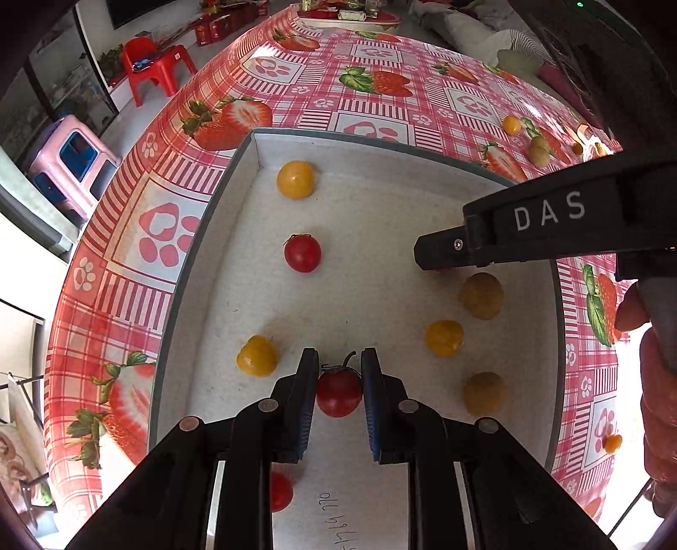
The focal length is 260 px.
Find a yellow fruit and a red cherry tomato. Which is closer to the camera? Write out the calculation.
Yellow fruit: pixel (257, 359), depth ~ 11.2 cm
Red cherry tomato: pixel (301, 249), depth ~ 13.2 cm
Comparison: 11.2 < 13.2
Answer: yellow fruit
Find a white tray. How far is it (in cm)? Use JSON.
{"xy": [379, 195], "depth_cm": 16.7}
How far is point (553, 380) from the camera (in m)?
0.108
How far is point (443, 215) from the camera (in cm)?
16.6
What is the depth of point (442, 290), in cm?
14.7
